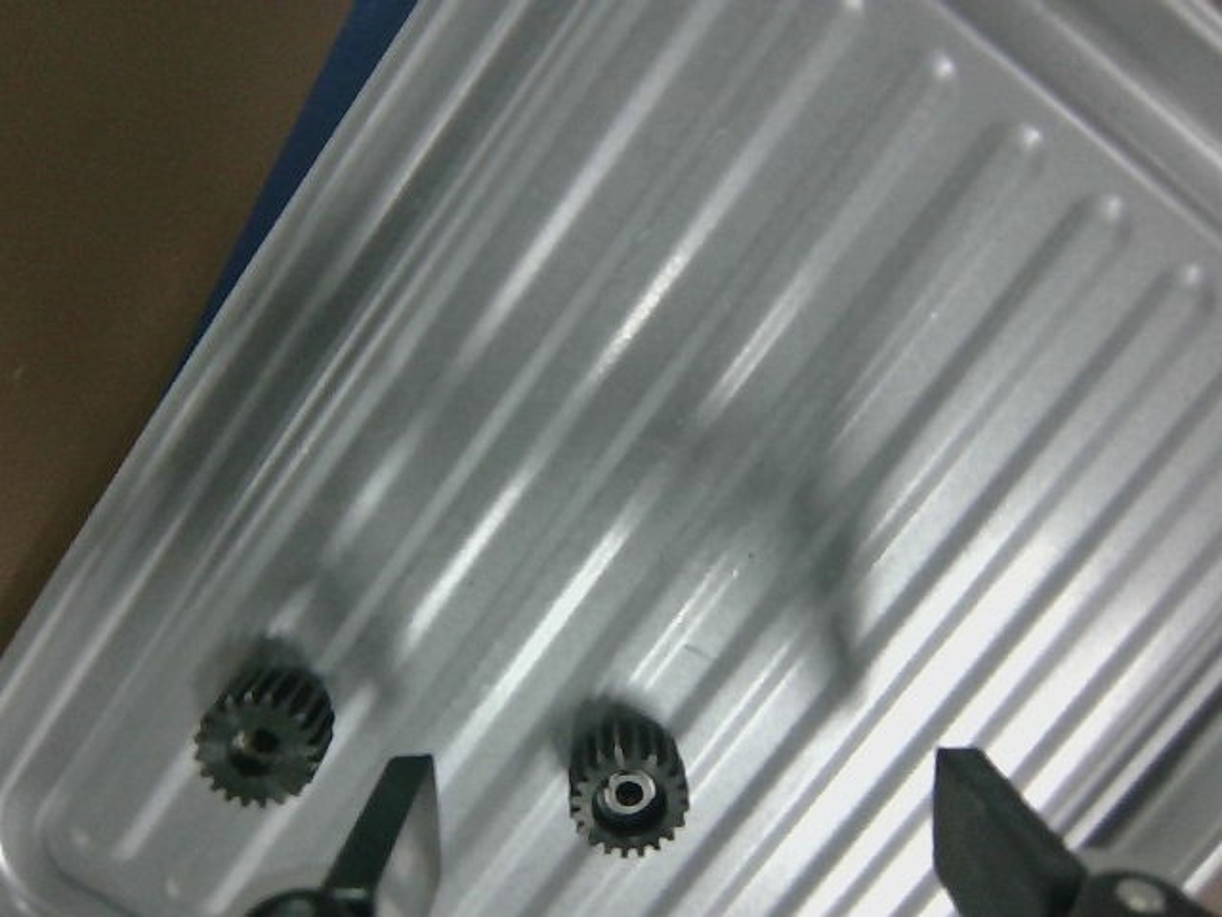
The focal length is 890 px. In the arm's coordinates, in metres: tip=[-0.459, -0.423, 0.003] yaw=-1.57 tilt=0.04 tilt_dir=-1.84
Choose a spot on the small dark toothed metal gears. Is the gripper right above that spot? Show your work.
Small dark toothed metal gears: pixel (625, 784)
Spot straight below the gripper: (680, 778)
Error right in the image ≈ -0.010 m
Error up in the image ≈ -0.002 m
Image right, in the arm's axes = (cos(yaw), sin(yaw)) = (cos(-1.57), sin(-1.57)) = (0.001, -1.000)
Image up, in the arm's axes = (-sin(yaw), cos(yaw)) = (1.000, 0.001)
Move = error right × image right + error up × image up = -0.010 × (0.001, -1.000) + (-0.002) × (1.000, 0.001) = (-0.002, 0.010) m
Goal = tip + move = (-0.459, -0.423) + (-0.002, 0.010) = (-0.461, -0.413) m
Distance to move = √((-0.002)² + 0.010²) = 0.010 m
Lined up (within 0.02 m)? 0.010 < 0.02, so yes
